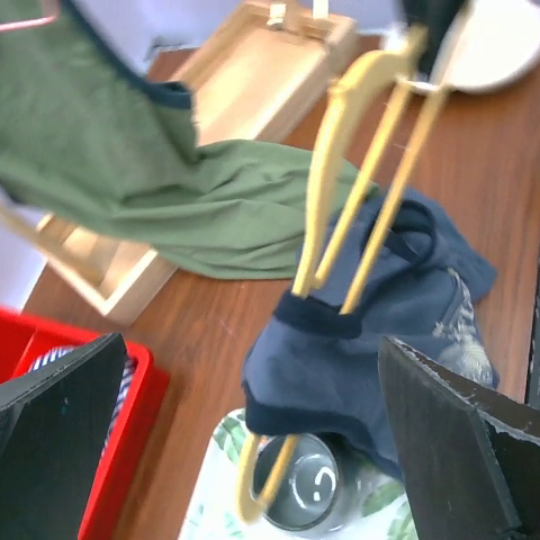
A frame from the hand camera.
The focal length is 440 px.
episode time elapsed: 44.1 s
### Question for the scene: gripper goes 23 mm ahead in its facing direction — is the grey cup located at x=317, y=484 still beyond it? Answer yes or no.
yes

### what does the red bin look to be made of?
plastic

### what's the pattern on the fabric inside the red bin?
dark and white stripes

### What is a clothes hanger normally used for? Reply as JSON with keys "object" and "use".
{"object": "clothes hanger", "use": "hanging up clothes"}

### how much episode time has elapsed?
44.1 s

